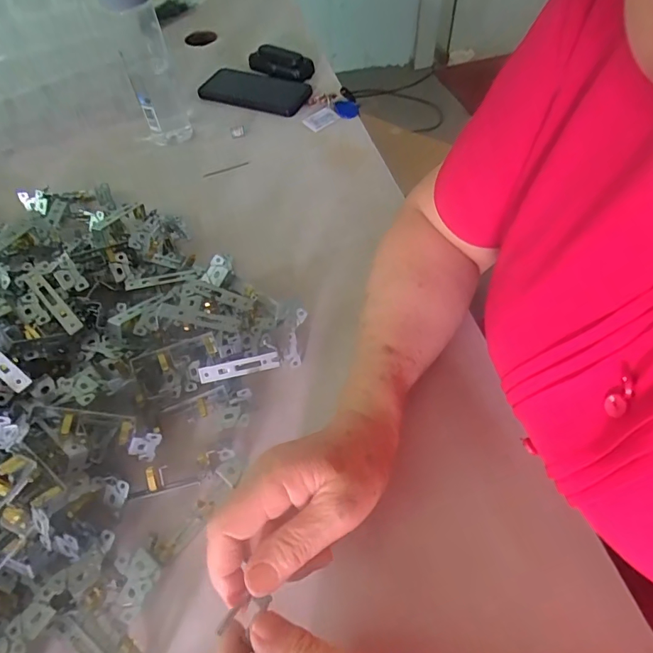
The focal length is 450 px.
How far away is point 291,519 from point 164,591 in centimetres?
12.7

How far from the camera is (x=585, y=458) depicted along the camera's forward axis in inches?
9.46

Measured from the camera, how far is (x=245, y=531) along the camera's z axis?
0.255 meters

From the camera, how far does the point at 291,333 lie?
0.402 meters

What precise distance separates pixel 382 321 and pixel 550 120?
0.174 m

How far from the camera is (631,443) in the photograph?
0.705 feet

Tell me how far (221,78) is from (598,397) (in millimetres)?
704

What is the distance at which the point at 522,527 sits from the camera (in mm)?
333

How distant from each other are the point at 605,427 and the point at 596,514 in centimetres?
4.8

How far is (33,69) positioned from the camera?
1.883ft

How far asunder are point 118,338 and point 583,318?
0.345 m

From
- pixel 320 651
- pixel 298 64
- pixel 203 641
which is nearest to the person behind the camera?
pixel 320 651

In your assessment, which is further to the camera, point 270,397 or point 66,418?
point 270,397

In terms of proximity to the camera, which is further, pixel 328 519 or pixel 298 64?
pixel 298 64

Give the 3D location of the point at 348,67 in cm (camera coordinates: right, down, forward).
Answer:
(10.2, -121.8, 209.9)

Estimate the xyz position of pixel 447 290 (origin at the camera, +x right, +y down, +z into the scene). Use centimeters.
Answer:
(10.4, -3.1, 38.4)

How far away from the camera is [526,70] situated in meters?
0.264

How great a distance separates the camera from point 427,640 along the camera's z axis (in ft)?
0.958

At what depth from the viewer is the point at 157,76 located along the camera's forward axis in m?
0.553

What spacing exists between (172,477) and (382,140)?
1.213m

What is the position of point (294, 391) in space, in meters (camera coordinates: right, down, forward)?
(-0.029, 0.058, 0.399)

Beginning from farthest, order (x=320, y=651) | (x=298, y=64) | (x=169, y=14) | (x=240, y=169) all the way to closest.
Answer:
1. (x=169, y=14)
2. (x=298, y=64)
3. (x=240, y=169)
4. (x=320, y=651)
